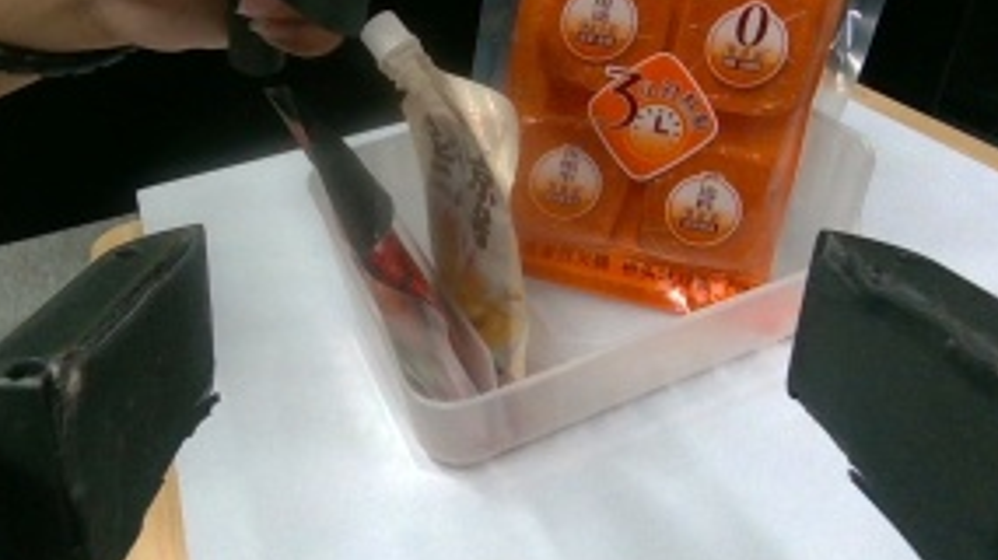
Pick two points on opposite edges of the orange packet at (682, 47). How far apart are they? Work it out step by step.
True span ≈ 16.2 cm
Endpoints: (485, 13), (823, 72)
Span in the image = √((823 − 485)² + (72 − 13)²) = 343 px
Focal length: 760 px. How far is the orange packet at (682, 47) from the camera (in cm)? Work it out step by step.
Depth = focal length × true span / span in the image = 760 × 16.2 / 343 = 35.9 cm
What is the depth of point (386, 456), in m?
0.341
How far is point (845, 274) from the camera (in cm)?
7.9
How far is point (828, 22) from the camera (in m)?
0.342
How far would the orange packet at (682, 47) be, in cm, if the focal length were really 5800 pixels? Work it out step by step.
Depth = focal length × true span / span in the image = 5800 × 16.2 / 343 = 273.9 cm
